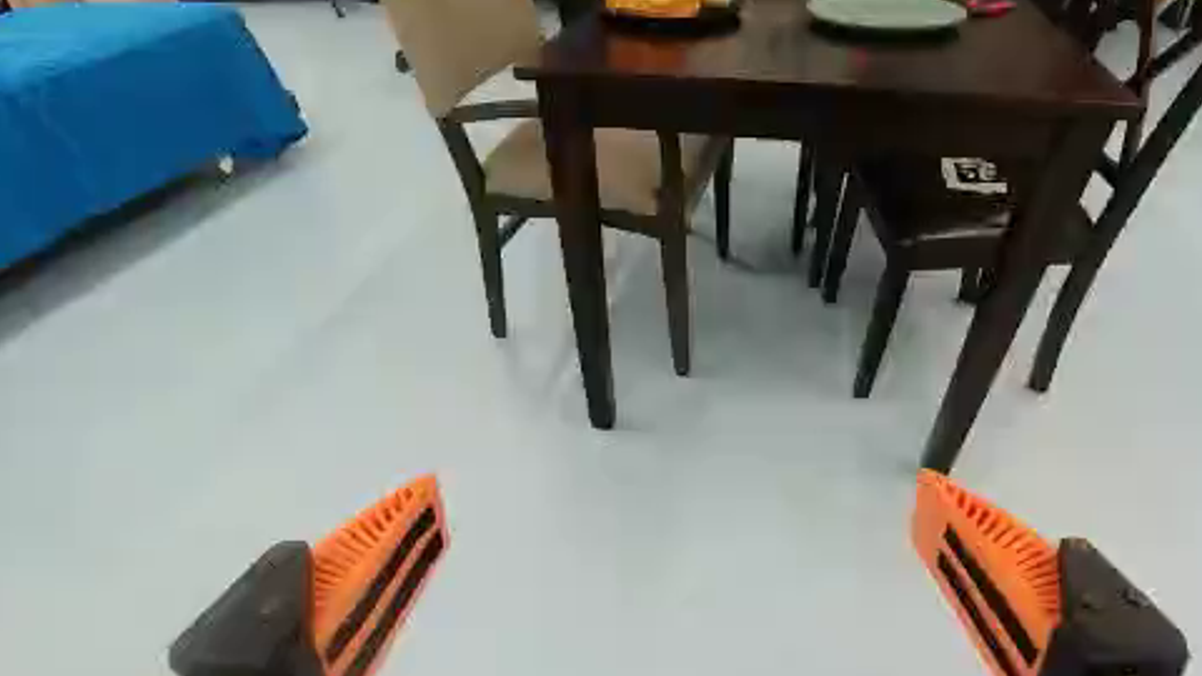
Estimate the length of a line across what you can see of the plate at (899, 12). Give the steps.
Actual size ≈ 25.3 cm
Endpoints: (810, 12), (965, 12)
Apparent size = 965 - 810 = 155 px
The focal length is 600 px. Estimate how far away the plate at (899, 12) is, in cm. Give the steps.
Distance = focal length · actual size / apparent size = 600 · 25.3 / 155 = 97.9 cm
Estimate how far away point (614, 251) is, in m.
1.74
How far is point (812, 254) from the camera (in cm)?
155.7
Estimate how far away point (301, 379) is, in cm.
136.9
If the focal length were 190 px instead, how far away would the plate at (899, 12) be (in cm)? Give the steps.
Distance = focal length · actual size / apparent size = 190 · 25.3 / 155 = 31.0 cm
